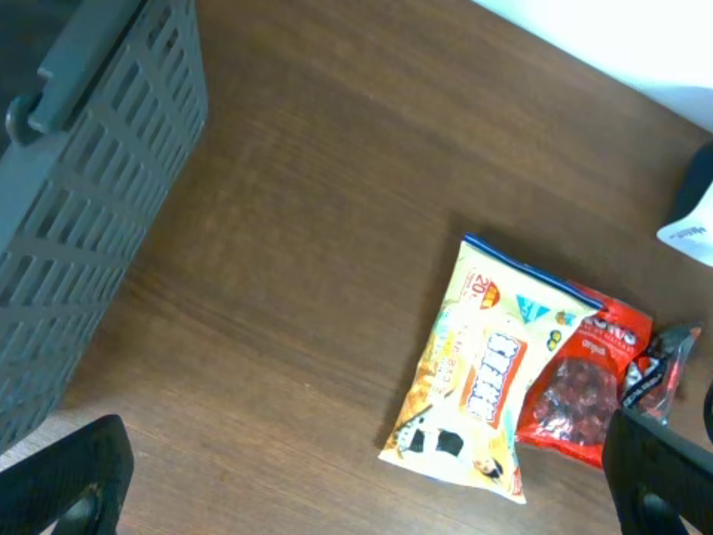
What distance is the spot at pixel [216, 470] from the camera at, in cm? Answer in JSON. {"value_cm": 43.5}
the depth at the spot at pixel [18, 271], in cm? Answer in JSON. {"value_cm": 23.9}
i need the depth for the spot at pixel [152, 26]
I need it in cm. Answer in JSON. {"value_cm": 24.9}
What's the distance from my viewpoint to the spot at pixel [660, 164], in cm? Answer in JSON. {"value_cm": 50.7}
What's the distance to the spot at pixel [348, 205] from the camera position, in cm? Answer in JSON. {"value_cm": 47.0}
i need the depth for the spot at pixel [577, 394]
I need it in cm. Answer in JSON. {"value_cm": 44.0}
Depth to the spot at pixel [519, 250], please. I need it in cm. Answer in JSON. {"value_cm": 48.3}
